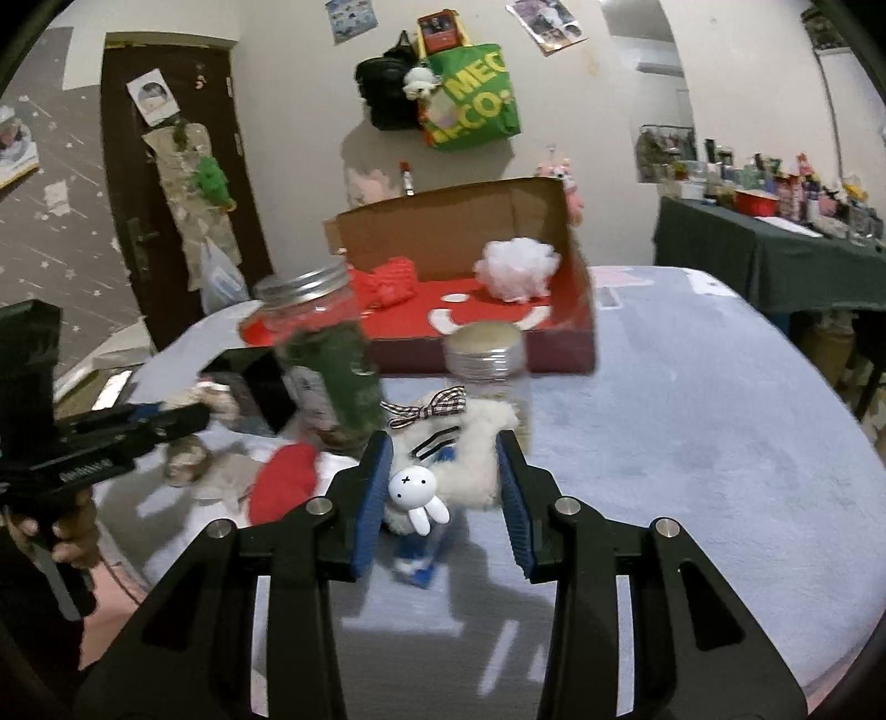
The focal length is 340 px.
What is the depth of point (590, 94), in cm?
90.7
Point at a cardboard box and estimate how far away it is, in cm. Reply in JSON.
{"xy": [444, 229], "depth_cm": 47.6}
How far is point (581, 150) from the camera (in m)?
1.04
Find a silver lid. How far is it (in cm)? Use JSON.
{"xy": [487, 348], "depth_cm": 16.1}
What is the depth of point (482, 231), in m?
0.46
